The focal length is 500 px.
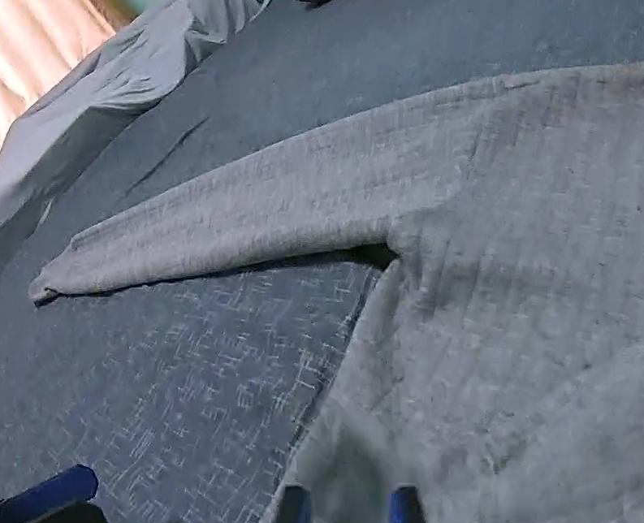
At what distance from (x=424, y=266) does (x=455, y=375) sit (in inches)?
2.35

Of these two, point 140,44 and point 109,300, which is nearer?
point 109,300

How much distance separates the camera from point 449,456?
19.4 centimetres

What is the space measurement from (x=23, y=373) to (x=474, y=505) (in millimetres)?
499

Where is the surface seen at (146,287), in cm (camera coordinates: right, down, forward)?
(-16.1, 1.9, 44.1)

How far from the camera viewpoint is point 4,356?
541 millimetres

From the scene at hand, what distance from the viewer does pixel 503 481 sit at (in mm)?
174

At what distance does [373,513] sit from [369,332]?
0.315 ft

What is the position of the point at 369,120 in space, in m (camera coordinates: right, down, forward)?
(0.038, -0.120, 0.409)

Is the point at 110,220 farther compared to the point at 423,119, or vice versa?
the point at 110,220

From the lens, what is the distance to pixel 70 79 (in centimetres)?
132.6

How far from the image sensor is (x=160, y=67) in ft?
3.530

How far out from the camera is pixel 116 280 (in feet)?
1.535

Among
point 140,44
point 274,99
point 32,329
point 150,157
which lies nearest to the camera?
point 32,329

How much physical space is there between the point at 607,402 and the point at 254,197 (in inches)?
13.11

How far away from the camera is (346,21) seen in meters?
0.759

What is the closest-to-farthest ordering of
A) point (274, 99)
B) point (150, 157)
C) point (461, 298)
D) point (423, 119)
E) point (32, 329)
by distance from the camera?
point (461, 298) → point (423, 119) → point (32, 329) → point (274, 99) → point (150, 157)

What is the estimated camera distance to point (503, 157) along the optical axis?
301 mm

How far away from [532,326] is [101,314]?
1.299ft

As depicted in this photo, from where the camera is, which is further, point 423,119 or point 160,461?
point 423,119

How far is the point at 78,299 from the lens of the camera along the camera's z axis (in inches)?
20.30

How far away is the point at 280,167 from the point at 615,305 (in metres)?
0.316

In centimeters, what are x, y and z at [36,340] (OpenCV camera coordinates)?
(-33.5, 7.5, 51.2)
